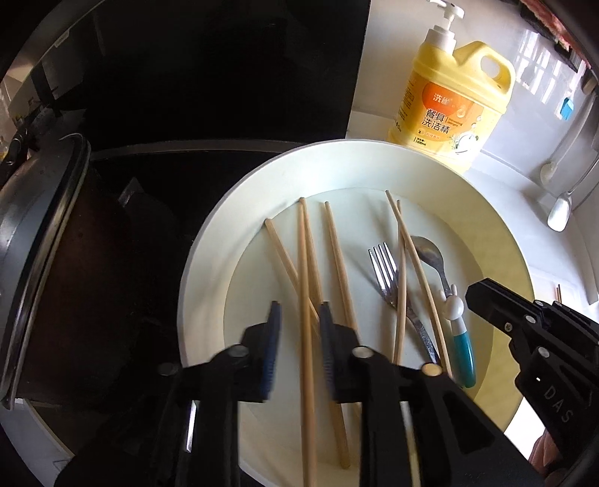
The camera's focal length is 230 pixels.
(1) What's the depth of the spot at (459, 109) in this frame (cm)? Tell me briefly.
Solution: 17.8 cm from the camera.
(2) which of the spot at (183, 124) and the spot at (428, 278) does the camera see from farther away
Answer in a sentence.
Solution: I think the spot at (183, 124).
(3) From the spot at (130, 203), how far is the spot at (459, 109) (cm)? Tell me briefly.
Solution: Roughly 37.3 cm in a straight line.
(4) How far is the spot at (323, 174) from me, looking through this camera (cm)? Tell me briefly.
Solution: 20.4 cm from the camera.
(5) Estimate the camera's range to the spot at (375, 154). (in cm) Tell me briefly.
Solution: 19.3 cm from the camera.
(6) How much is the distance from the spot at (477, 335) to the spot at (323, 174) (cm)? Tell me briefly.
Solution: Around 21.8 cm, point to point.
